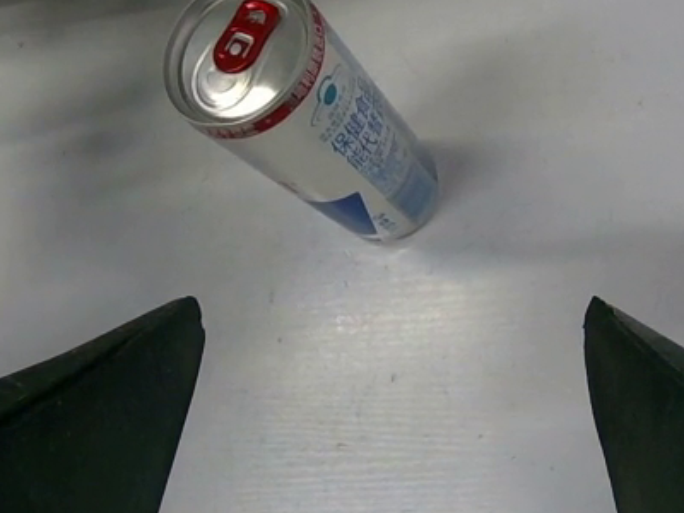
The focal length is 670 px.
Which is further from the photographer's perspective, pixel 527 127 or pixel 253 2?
pixel 527 127

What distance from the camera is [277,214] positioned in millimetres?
343

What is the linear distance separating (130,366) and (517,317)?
0.648ft

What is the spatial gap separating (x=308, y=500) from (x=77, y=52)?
12.00 inches

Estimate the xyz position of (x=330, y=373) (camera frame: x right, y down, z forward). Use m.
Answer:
(-0.004, 0.053, 0.312)

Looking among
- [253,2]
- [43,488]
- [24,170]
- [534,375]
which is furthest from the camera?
[24,170]

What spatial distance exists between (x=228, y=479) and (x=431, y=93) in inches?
8.12

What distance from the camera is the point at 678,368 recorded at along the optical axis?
98 mm

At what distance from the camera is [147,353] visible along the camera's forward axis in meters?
0.126

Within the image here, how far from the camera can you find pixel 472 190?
11.92 inches

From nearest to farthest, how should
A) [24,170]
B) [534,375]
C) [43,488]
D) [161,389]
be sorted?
[43,488], [161,389], [534,375], [24,170]

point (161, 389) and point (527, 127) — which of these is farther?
point (527, 127)

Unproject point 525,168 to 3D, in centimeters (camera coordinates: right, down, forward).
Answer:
(8.3, -4.0, 29.5)

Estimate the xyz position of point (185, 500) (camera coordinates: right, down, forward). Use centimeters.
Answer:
(-7.3, 11.4, 32.7)

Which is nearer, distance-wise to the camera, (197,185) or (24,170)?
(197,185)

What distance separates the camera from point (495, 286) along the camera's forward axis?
289 millimetres

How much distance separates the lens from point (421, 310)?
0.300m

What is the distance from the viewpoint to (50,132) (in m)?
0.422

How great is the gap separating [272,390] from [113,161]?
0.169 metres

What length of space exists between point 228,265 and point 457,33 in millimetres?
163

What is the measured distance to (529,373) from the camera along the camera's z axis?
275 millimetres

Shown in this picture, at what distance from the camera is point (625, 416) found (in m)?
0.116

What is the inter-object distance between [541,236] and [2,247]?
31.4 cm
